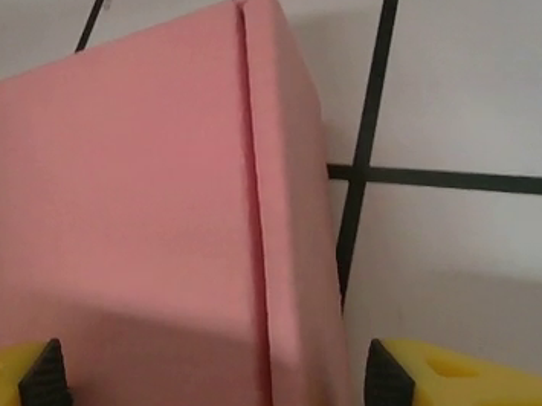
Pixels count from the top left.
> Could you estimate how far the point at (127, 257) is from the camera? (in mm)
103 mm
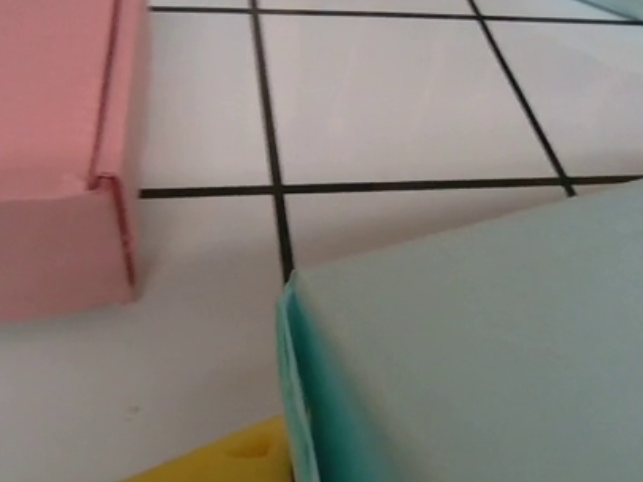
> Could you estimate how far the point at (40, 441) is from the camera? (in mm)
143 mm
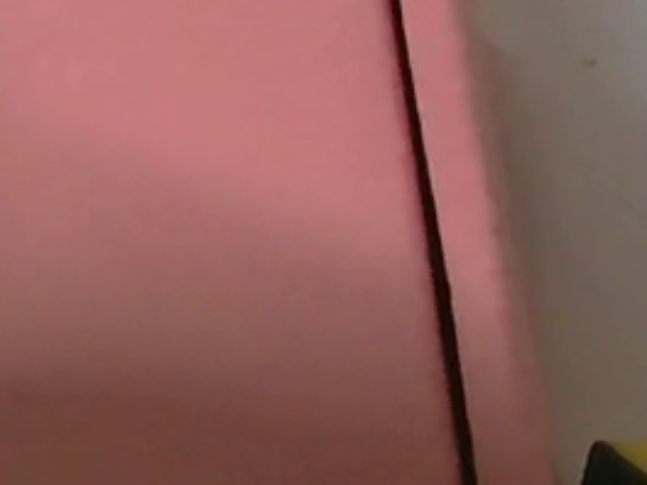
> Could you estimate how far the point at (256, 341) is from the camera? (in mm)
104 mm
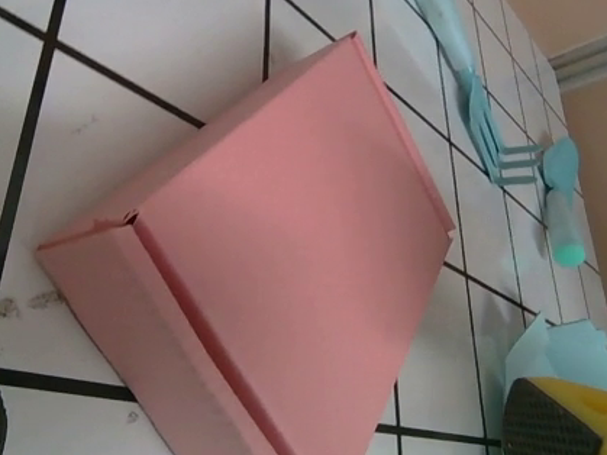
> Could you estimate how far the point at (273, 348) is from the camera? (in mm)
156 mm
